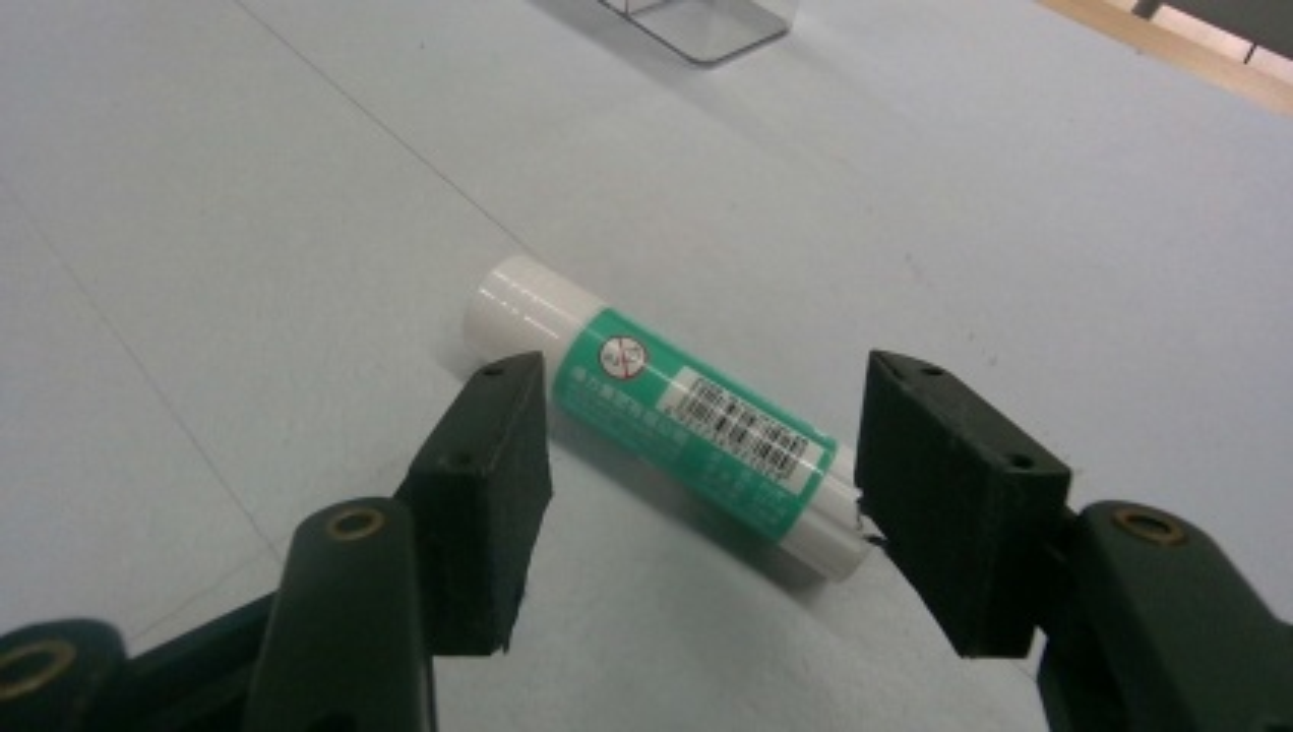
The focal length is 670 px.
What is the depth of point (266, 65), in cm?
22.0
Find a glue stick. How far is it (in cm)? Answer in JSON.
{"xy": [663, 404], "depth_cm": 13.4}
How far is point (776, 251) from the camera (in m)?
0.198
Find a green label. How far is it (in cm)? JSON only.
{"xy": [748, 452], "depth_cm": 13.0}
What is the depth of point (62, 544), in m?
0.127
